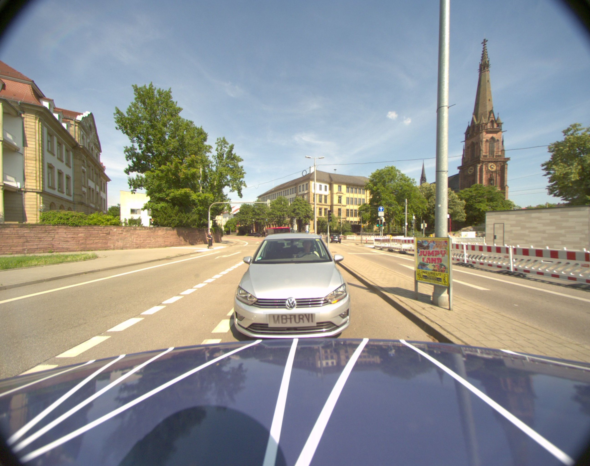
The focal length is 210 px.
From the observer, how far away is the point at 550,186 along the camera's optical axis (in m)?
36.6

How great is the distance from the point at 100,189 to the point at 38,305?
5418 centimetres

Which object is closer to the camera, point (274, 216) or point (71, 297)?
point (71, 297)

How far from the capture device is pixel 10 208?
2196 centimetres

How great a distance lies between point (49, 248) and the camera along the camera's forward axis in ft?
51.9

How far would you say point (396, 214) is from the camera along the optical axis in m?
55.2

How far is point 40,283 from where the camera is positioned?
7.31m

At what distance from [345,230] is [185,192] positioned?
46.7 metres

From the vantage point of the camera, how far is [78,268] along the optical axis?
10.1 m

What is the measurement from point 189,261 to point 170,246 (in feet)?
42.6

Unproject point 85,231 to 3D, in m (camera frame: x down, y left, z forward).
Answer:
(-0.36, 17.65, 17.37)

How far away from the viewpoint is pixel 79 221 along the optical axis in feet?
56.2

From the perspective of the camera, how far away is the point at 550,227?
35.3 feet

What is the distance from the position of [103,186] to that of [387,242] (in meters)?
64.9

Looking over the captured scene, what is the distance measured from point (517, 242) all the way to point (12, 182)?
43.7 m

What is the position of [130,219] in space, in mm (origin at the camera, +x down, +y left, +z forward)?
(-4934, 51686, 64437)

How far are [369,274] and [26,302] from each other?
1006 centimetres

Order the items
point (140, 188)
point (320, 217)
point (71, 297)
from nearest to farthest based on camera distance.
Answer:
point (71, 297) < point (140, 188) < point (320, 217)

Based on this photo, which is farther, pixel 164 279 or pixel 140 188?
pixel 140 188

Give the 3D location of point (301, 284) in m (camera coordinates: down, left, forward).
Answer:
(0.73, -0.08, 3.08)

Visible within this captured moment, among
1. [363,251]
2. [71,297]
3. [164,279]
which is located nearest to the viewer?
[71,297]

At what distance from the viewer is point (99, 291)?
652 centimetres

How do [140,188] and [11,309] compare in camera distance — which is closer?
[11,309]
